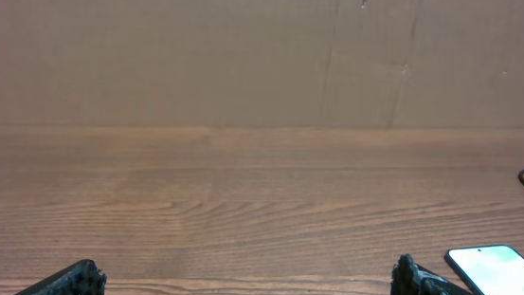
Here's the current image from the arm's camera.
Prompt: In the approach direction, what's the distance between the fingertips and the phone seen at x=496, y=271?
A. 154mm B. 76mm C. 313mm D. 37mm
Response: A

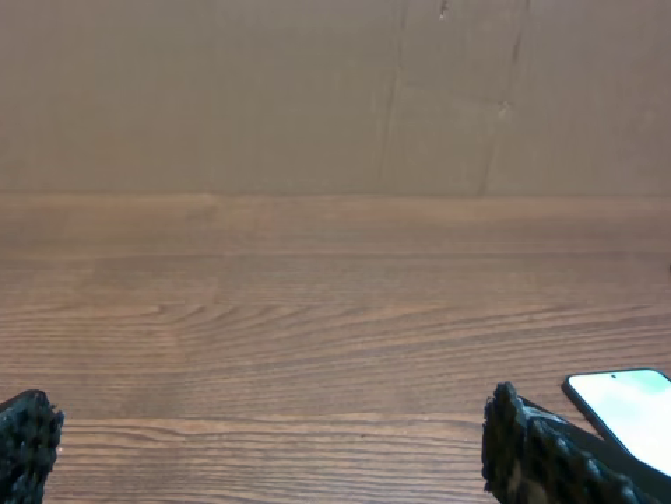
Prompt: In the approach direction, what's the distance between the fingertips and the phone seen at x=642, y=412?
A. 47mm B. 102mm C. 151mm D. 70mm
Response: C

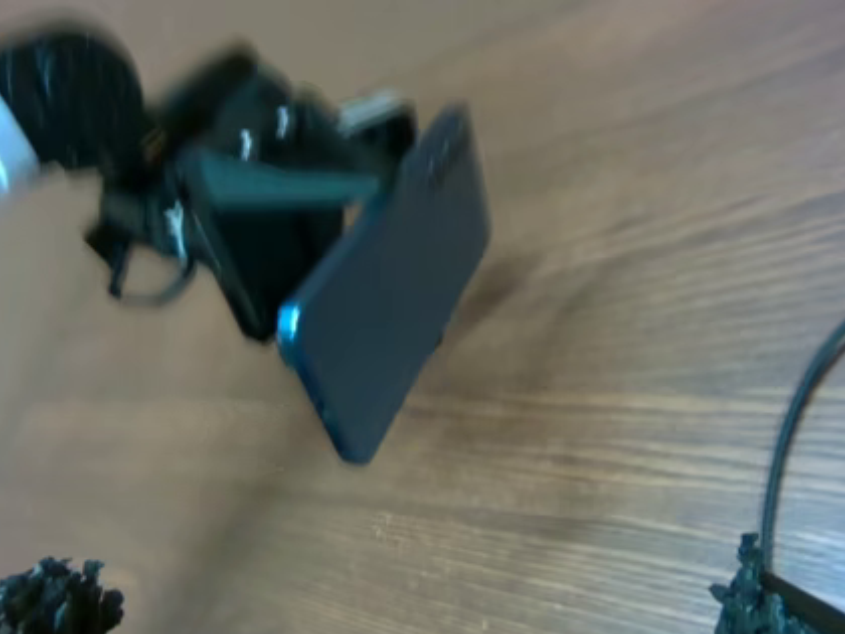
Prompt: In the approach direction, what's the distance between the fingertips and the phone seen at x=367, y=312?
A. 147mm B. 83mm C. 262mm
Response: A

